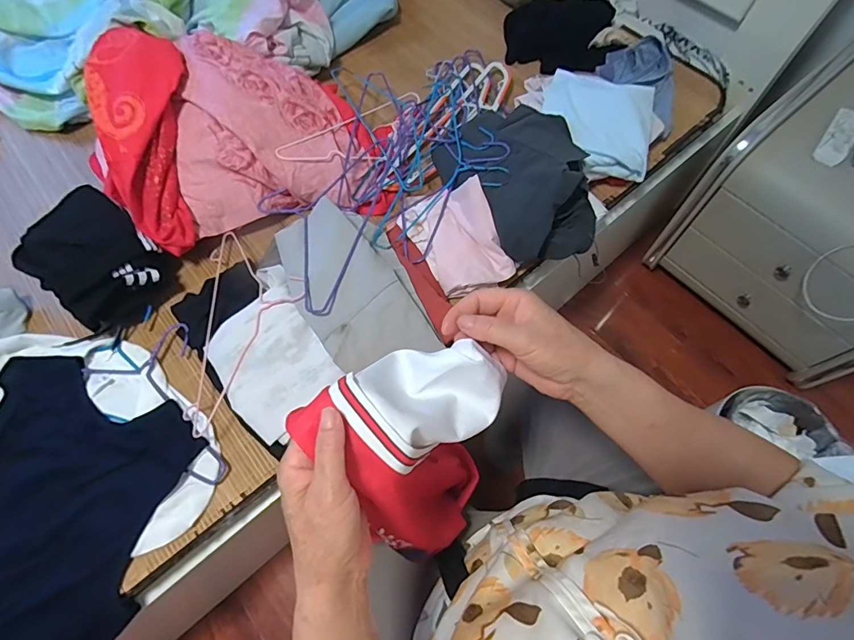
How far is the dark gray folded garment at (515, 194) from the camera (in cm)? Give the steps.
Edges: (475, 116), (586, 251)
Real size: about 31.0 cm
Apparent size = sqrt((586 - 475)^2 + (251 - 116)^2) = 175 px
Focal length: about 460 px
Distance from the camera = focal length * real size / apparent size = 460 * 31.0 / 175 = 81.5 cm
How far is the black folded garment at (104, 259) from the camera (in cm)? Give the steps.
Edges: (41, 217), (146, 316)
Real size: about 24.4 cm
Apparent size = sqrt((146 - 41)^2 + (316 - 217)^2) = 144 px
Distance from the camera = focal length * real size / apparent size = 460 * 24.4 / 144 = 77.9 cm
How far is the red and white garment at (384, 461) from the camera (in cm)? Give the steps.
Edges: (354, 491), (501, 365)
Real size: about 19.2 cm
Apparent size = sqrt((501 - 354)^2 + (491 - 365)^2) = 194 px
Distance from the camera = focal length * real size / apparent size = 460 * 19.2 / 194 = 45.5 cm
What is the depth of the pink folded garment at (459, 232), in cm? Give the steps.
Edges: (436, 193), (477, 287)
Real size: about 17.7 cm
Apparent size = sqrt((477 - 436)^2 + (287 - 193)^2) = 103 px
Distance from the camera = focal length * real size / apparent size = 460 * 17.7 / 103 = 79.0 cm
